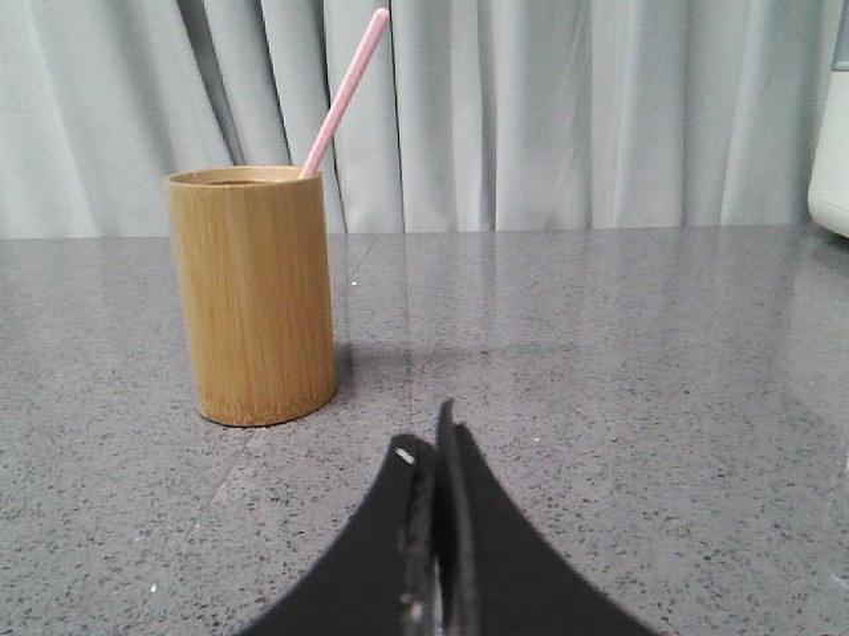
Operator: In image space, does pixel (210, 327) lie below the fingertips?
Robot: No.
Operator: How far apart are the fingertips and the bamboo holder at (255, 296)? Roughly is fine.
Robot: 9 inches.
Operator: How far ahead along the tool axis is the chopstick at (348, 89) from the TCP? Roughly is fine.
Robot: 10 inches.
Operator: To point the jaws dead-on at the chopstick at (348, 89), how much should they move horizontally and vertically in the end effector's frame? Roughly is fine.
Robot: Left by 2 inches; up by 2 inches.
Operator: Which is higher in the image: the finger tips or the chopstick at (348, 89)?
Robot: The chopstick at (348, 89).
